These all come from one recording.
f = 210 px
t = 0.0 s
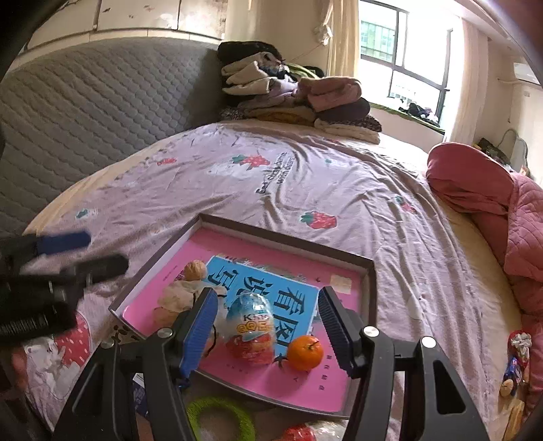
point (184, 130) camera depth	93.0 centimetres
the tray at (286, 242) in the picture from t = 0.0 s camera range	32.4 centimetres
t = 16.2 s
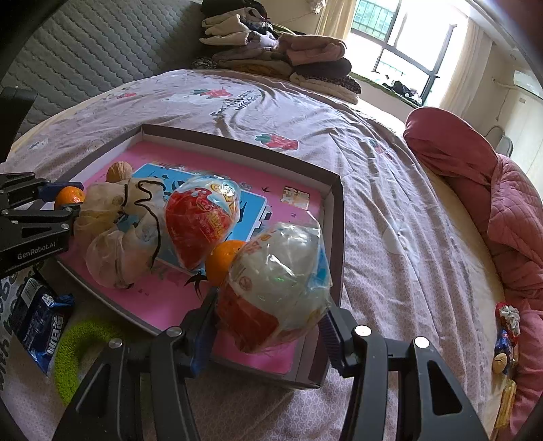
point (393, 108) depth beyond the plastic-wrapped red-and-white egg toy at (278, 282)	182.9 centimetres
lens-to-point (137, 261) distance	12.0 centimetres
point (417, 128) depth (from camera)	52.2 centimetres
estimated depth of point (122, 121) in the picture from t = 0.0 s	58.1 centimetres
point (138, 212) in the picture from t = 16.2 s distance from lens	12.9 centimetres
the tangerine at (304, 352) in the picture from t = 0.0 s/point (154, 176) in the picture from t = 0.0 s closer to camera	The tangerine at (304, 352) in the picture from t = 0.0 s
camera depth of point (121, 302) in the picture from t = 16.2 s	11.5 centimetres
